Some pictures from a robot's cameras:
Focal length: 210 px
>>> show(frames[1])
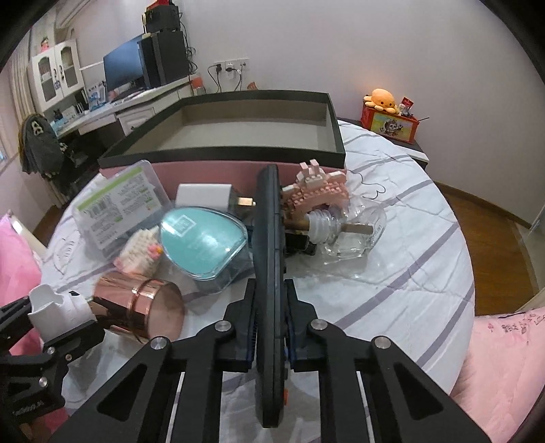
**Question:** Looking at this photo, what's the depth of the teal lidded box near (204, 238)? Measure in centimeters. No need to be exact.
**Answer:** 14

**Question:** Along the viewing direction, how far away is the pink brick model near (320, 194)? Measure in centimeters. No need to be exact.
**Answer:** 14

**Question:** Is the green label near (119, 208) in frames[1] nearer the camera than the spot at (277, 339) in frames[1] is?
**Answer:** no

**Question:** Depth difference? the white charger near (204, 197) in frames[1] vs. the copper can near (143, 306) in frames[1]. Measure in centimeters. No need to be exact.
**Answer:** 7

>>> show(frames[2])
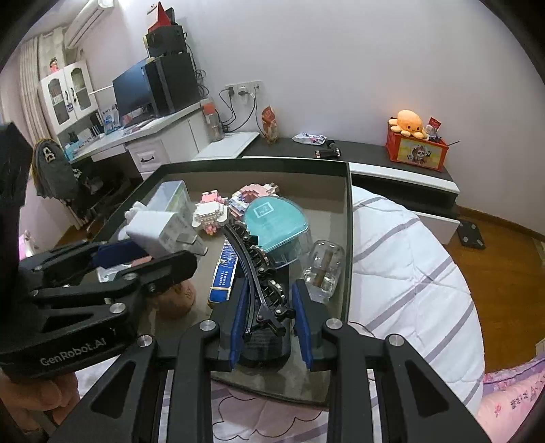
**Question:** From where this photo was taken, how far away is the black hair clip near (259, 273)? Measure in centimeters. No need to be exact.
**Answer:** 12

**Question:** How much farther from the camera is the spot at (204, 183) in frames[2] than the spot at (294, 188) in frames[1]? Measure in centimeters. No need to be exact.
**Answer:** 15

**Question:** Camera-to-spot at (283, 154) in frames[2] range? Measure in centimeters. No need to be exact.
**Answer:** 106

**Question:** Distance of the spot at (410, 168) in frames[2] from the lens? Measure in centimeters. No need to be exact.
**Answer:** 85

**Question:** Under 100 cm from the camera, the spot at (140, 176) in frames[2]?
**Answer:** no

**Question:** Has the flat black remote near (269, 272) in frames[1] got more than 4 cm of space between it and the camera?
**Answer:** yes

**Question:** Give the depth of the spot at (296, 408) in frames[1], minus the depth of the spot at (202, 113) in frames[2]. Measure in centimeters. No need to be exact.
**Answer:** -103

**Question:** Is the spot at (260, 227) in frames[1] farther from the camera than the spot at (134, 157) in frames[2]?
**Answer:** no

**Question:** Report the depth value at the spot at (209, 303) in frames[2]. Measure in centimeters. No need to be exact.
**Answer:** 17

